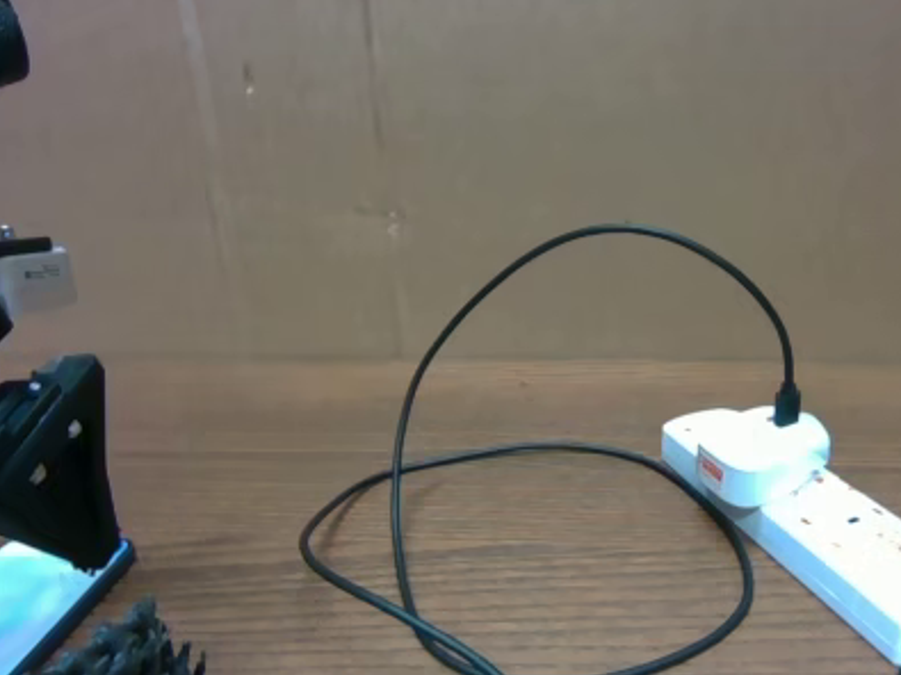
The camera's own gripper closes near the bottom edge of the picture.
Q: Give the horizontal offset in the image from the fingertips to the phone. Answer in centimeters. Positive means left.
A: 27.0
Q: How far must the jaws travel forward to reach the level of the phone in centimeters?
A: 19.9
